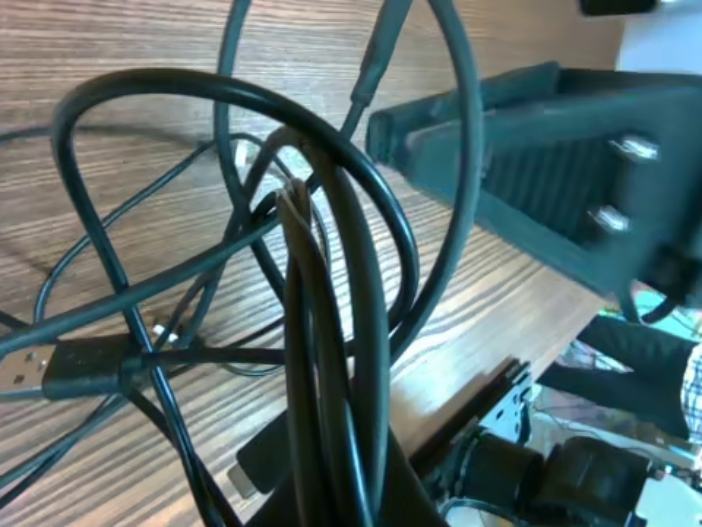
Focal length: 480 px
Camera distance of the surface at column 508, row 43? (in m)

roughly 0.460 meters

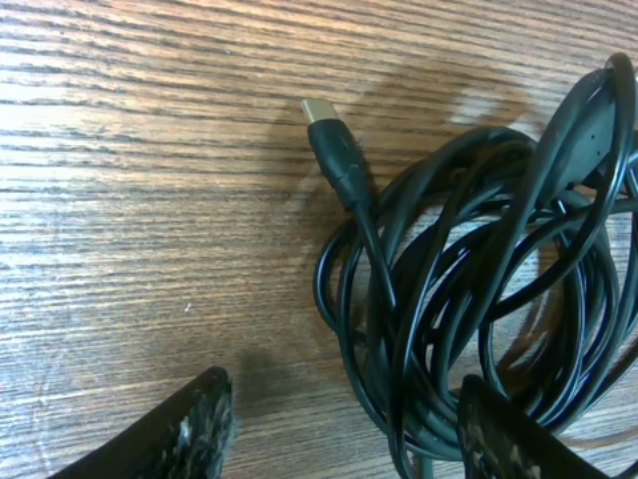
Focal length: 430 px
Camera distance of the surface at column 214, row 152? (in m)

roughly 0.100 meters

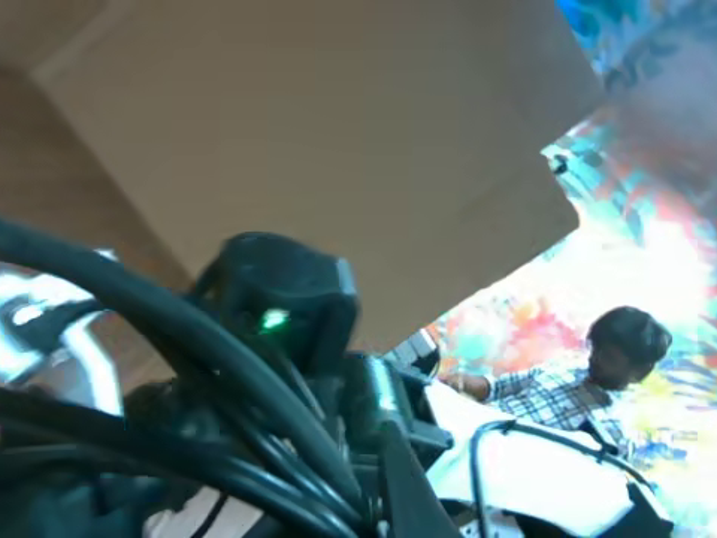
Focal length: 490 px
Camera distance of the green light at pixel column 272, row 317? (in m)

roughly 0.208 meters

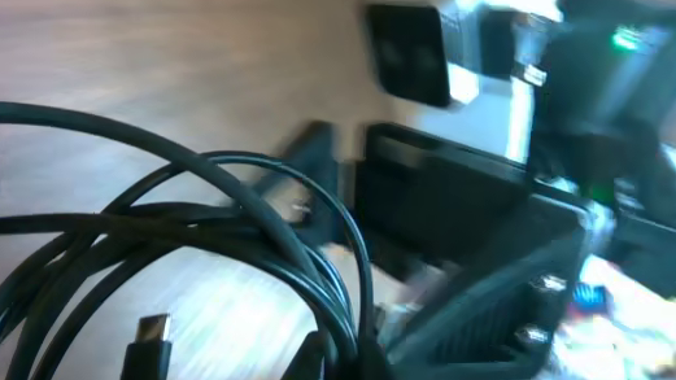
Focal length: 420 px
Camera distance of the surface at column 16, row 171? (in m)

roughly 0.203 meters

